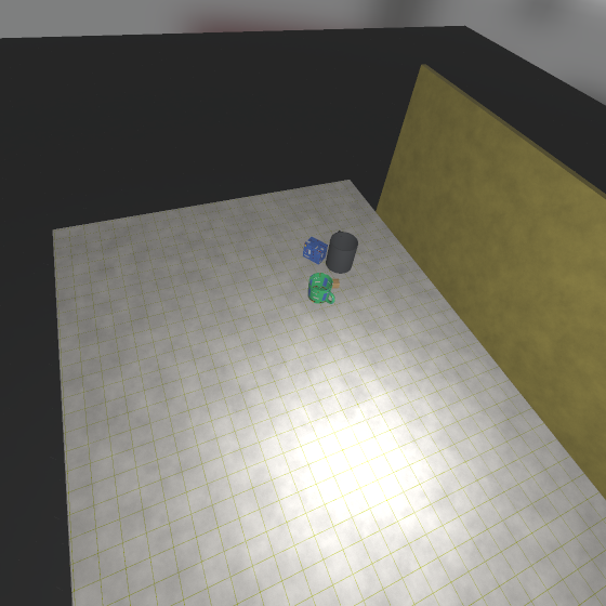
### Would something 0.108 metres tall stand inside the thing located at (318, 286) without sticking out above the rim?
no

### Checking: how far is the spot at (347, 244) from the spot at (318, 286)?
approx. 0.179 metres

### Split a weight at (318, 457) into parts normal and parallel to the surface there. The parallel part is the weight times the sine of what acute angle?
approx. 0°

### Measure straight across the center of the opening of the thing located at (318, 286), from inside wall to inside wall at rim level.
approx. 0.068 metres

